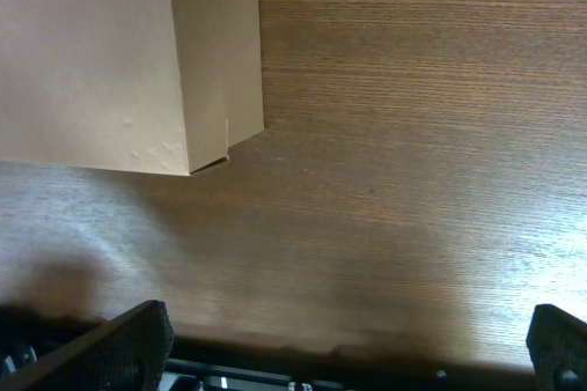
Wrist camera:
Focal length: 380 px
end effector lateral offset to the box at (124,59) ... 10.3 centimeters left
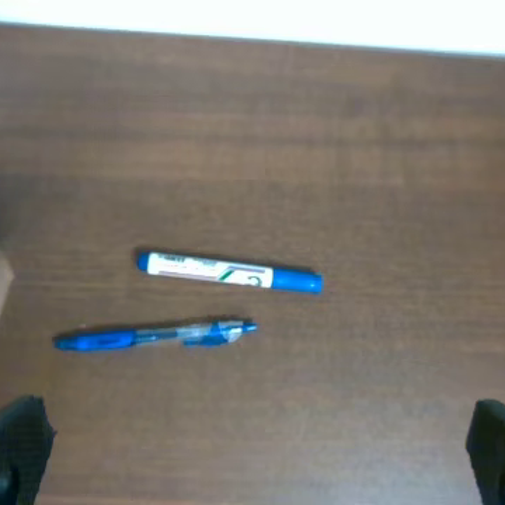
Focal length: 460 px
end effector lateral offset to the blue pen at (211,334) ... 3.8 centimeters left
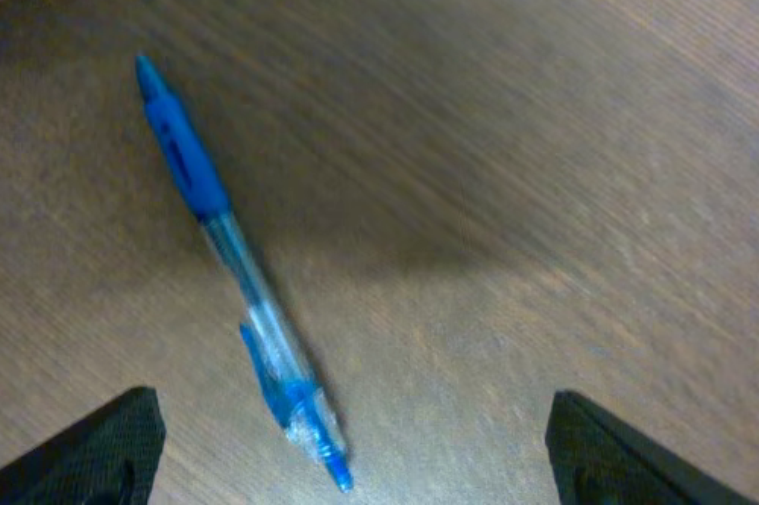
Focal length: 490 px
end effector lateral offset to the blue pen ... 1.9 centimeters left
